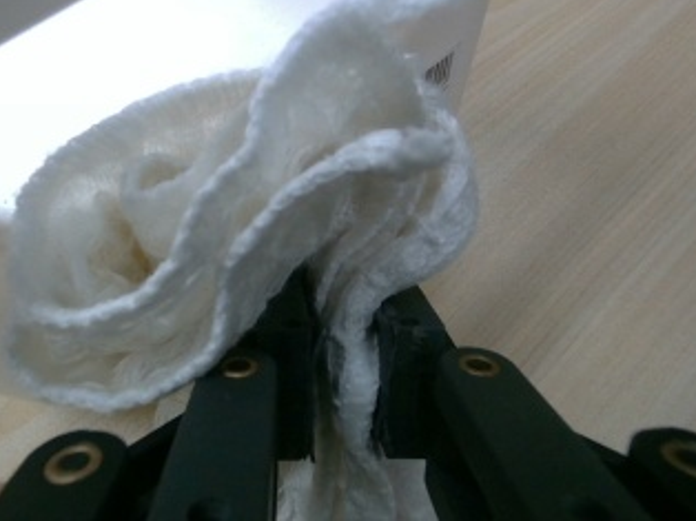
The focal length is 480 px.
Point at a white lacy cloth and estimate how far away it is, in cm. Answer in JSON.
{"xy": [282, 167], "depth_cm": 8.2}
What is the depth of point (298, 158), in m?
0.08
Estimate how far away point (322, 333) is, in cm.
8.7
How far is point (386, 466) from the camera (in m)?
0.09
